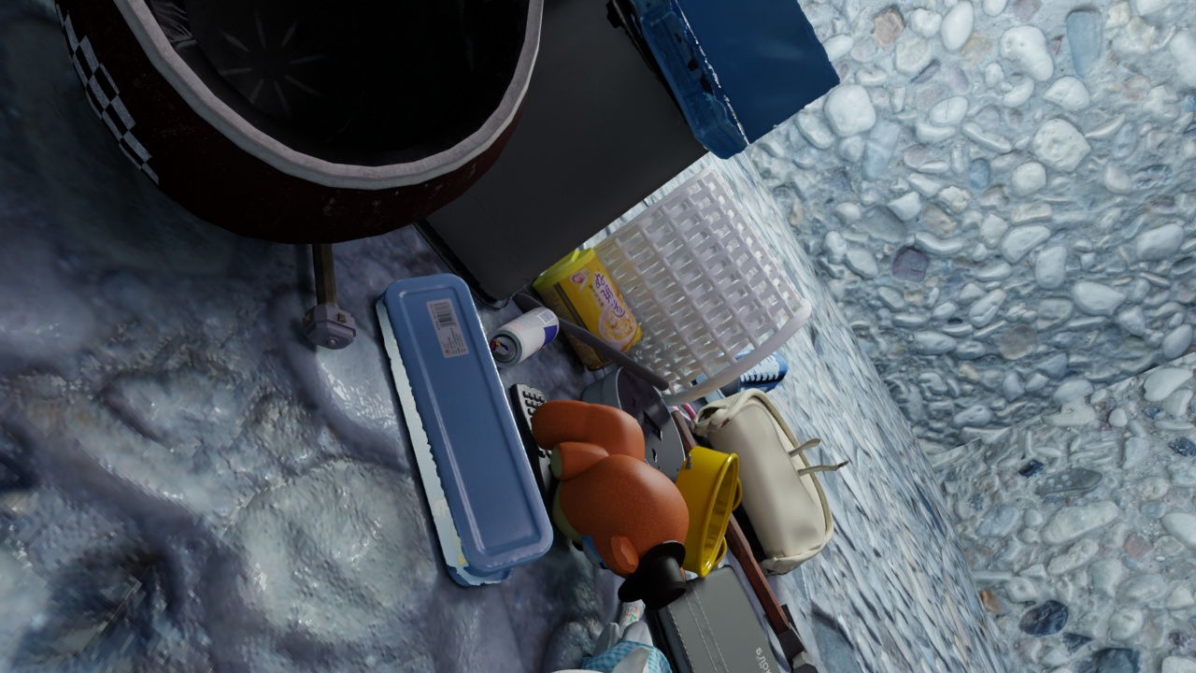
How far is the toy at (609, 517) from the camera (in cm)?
63.8
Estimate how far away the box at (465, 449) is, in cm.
57.0
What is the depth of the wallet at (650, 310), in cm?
109.1
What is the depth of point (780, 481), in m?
0.946
